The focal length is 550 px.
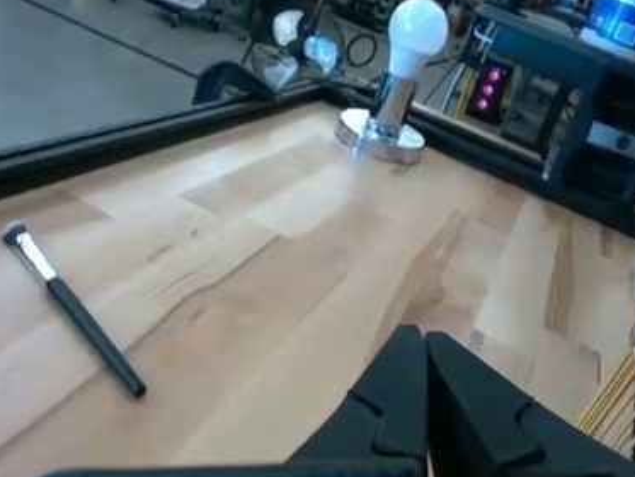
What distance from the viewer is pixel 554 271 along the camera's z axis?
445mm

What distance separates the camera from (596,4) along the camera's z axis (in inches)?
32.49

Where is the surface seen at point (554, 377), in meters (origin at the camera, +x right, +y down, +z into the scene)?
(0.145, 0.085, 0.320)

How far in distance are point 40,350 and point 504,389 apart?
8.82 inches

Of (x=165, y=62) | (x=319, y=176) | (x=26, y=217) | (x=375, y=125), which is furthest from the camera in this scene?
(x=165, y=62)

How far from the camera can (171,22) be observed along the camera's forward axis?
3976 mm

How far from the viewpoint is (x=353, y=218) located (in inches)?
16.95

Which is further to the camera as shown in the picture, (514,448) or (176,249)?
(176,249)

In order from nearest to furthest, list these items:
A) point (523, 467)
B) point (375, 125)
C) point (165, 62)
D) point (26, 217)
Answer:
point (523, 467), point (26, 217), point (375, 125), point (165, 62)

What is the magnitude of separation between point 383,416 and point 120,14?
13.793ft

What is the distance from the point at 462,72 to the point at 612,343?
31.83 inches

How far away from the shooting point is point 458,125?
69.6 centimetres

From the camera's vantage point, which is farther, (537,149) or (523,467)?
(537,149)

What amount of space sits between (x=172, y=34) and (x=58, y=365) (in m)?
3.808

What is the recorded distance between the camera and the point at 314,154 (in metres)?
0.521

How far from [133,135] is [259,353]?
0.714 ft

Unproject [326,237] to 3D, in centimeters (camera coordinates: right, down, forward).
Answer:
(0.7, 0.0, 39.3)

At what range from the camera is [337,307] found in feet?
1.069

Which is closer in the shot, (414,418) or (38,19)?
(414,418)

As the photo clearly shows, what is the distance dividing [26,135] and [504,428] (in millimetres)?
2353

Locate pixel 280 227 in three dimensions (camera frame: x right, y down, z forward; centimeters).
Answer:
(-2.4, -0.7, 38.8)

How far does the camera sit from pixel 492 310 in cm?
36.6

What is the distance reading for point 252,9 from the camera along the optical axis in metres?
3.703
